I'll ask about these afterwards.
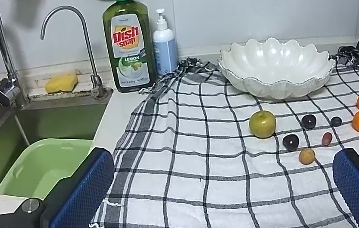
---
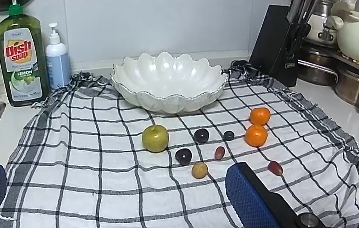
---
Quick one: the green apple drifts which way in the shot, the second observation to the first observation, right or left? right
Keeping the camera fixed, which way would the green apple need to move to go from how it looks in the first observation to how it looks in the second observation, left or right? left
